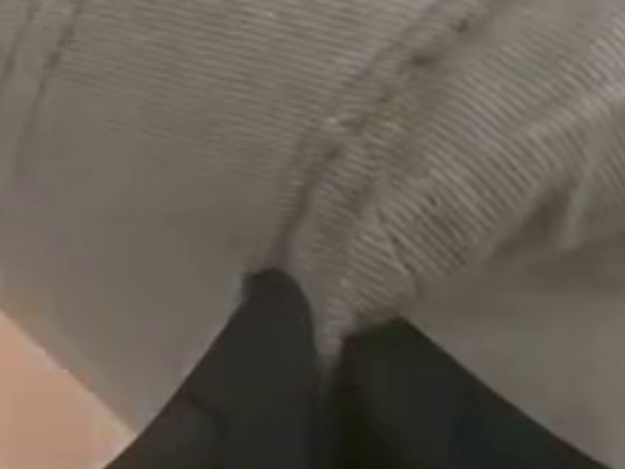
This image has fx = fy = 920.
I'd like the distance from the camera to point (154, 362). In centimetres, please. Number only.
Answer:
12.2
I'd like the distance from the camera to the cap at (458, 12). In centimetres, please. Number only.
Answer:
9.2
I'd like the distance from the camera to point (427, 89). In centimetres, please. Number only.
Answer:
9.3
